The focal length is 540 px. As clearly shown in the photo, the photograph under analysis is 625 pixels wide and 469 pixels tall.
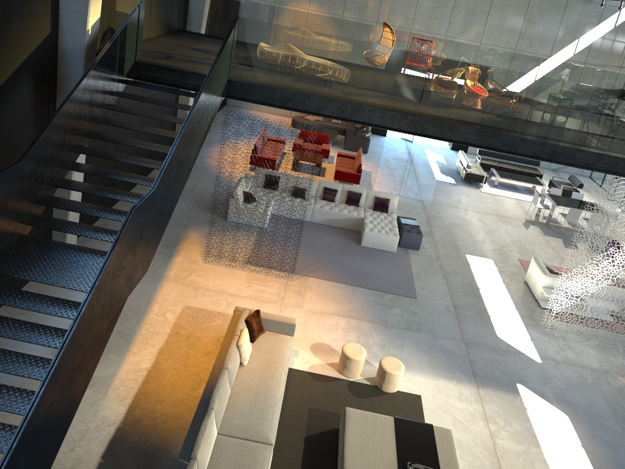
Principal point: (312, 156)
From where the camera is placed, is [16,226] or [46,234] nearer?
[16,226]

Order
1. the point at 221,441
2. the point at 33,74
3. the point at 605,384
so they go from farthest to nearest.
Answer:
1. the point at 605,384
2. the point at 33,74
3. the point at 221,441

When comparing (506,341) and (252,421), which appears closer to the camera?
(252,421)

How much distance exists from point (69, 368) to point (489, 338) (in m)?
7.79

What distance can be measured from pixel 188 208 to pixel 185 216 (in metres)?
0.44

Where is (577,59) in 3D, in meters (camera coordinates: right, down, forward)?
(10.54, -3.84, 21.29)

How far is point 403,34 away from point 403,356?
67.3 feet

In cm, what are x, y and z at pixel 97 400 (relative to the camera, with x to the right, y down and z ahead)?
(-290, 329, 723)

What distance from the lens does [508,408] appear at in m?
8.53

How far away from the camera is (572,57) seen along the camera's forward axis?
21.3m

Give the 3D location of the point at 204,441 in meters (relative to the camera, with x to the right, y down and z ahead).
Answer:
(-1.23, 3.25, 6.10)

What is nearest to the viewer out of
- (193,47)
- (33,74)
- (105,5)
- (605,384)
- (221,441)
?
(221,441)

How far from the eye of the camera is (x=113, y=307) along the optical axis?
605 centimetres

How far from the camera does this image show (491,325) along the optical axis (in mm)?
10680

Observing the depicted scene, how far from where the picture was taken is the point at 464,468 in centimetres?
727

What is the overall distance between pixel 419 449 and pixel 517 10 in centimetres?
1815

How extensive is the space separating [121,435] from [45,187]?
343 centimetres

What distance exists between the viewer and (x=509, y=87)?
840 inches

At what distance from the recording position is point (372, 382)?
853 centimetres

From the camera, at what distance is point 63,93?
8.96 m

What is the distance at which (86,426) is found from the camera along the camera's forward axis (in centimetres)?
681

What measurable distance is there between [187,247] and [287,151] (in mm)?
7788

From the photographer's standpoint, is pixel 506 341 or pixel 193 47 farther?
pixel 193 47
